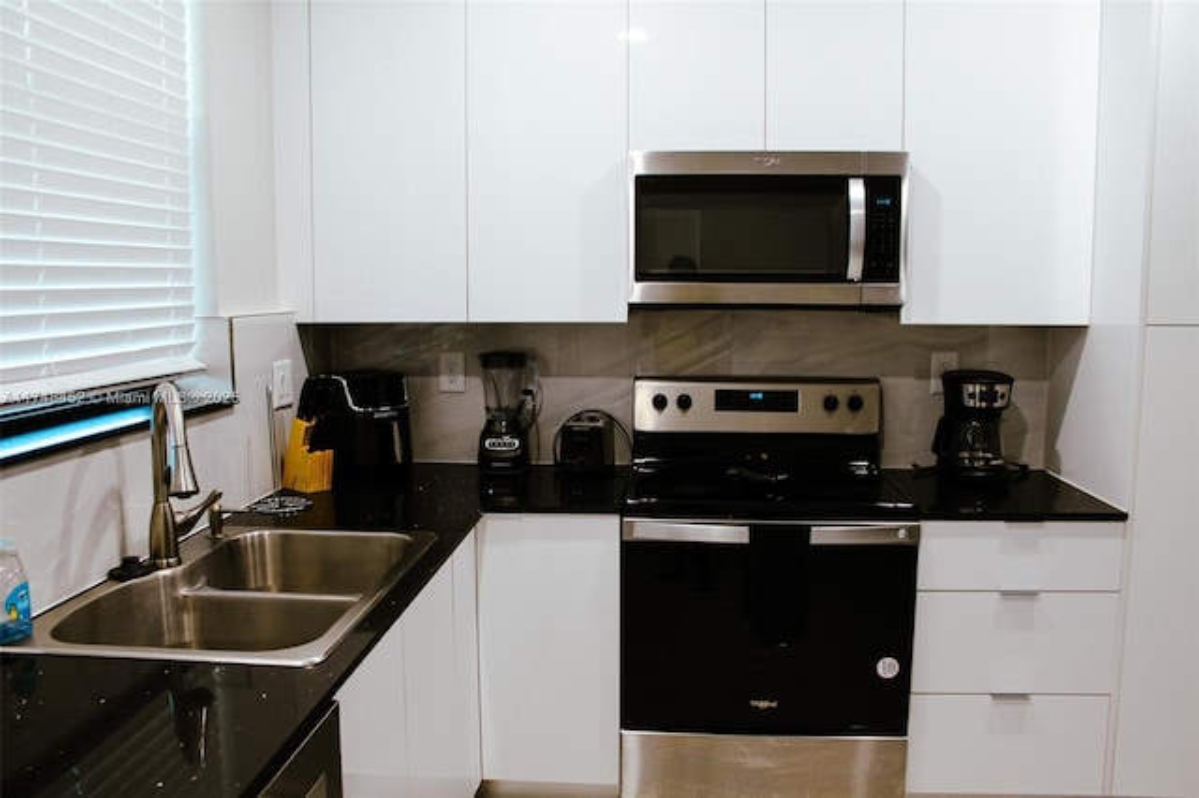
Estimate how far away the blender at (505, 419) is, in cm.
285.7
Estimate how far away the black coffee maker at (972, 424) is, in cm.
270.3
